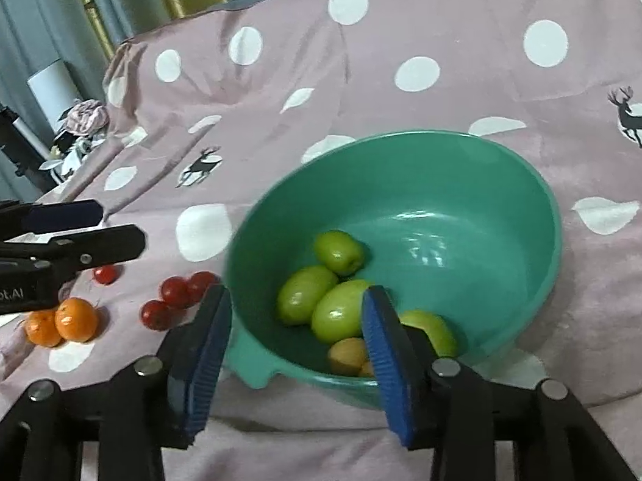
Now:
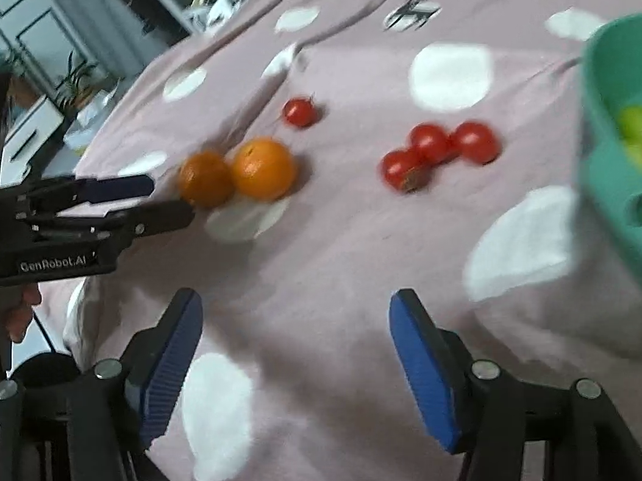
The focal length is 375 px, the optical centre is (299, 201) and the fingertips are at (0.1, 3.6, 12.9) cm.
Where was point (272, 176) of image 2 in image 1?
[79, 326]
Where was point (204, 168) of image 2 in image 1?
[41, 321]
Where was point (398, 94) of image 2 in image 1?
[170, 250]
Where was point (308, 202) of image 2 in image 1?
[105, 342]
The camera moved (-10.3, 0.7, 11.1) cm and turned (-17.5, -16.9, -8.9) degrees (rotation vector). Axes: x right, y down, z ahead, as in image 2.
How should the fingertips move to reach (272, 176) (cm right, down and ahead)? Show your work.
Match in image 1: (79, 326)
Lens distortion: too large to triangulate
Depth ≈ 26.0 cm
Right of the camera = (x - centre x) × depth / focal length = (272 - 299) × 26.0 / 375 = -1.9 cm
Down from the camera = (y - centre y) × depth / focal length = (176 - 201) × 26.0 / 375 = -1.7 cm
Offset = (right, down, depth) - fingertips = (-1.9, -1.7, 26.0) - (0.1, 3.6, 12.9) = (-2.0, -5.3, 13.1) cm
Between the fingers? no
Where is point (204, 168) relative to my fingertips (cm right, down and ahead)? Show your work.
Match in image 1: (41, 321)
Lens distortion: too large to triangulate
Depth ≈ 28.0 cm
Right of the camera ≈ -7.3 cm
Down from the camera ≈ -2.5 cm
Offset = (right, down, depth) - fingertips = (-7.3, -2.5, 28.0) - (0.1, 3.6, 12.9) = (-7.4, -6.1, 15.1) cm
Between the fingers? no
